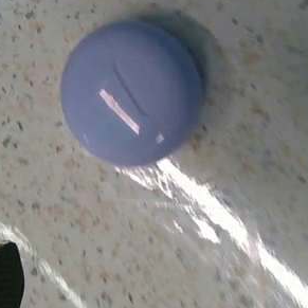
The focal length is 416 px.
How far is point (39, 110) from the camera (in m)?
0.17
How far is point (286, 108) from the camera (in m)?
0.14
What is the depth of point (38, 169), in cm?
17.0
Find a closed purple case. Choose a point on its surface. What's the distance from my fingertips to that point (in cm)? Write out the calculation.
Where the fingertips would meet: at (188, 264), depth ≈ 9.3 cm
Closed purple case: at (130, 107), depth ≈ 13.1 cm
Forward = object depth − fingertip depth = 13.1 − 9.3 = 3.8 cm
Right of the fingertips ≈ -1.8 cm
Down from the fingertips ≈ -3.5 cm
Straight-line distance = √(forward² + right² + down²) = √(3.8² + (-1.8)² + (-3.5)²) = 5.5 cm
